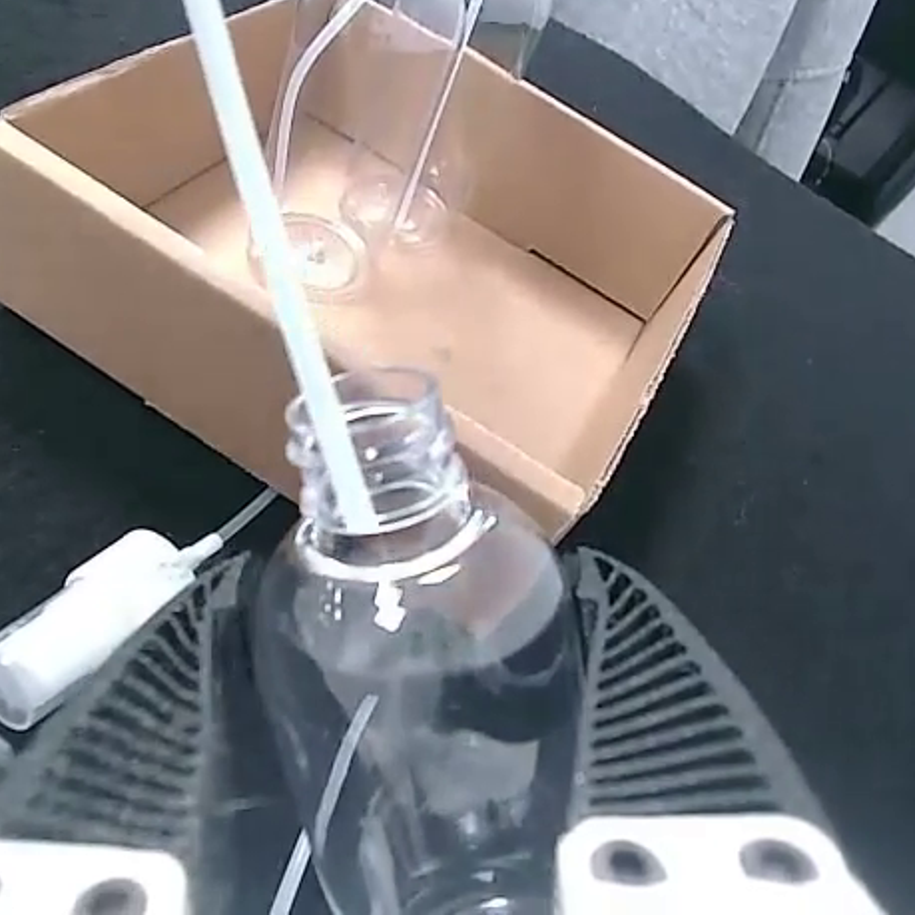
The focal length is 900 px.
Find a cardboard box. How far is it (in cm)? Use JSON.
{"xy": [549, 311], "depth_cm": 30.4}
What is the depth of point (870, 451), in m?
0.31
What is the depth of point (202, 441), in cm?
22.9
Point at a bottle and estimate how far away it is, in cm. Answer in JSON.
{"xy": [419, 644], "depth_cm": 10.7}
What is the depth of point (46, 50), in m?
0.30
